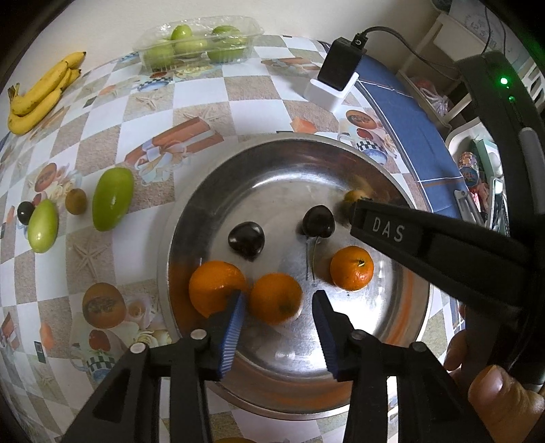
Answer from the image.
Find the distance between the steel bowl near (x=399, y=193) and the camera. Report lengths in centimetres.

17.5cm

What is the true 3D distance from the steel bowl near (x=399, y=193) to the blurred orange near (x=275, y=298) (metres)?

0.157m

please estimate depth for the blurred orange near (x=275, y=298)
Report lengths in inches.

4.4in

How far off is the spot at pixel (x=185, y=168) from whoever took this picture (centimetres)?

17.0cm

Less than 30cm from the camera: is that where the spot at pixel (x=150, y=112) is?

Yes

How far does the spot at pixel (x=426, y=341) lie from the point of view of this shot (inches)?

6.9in

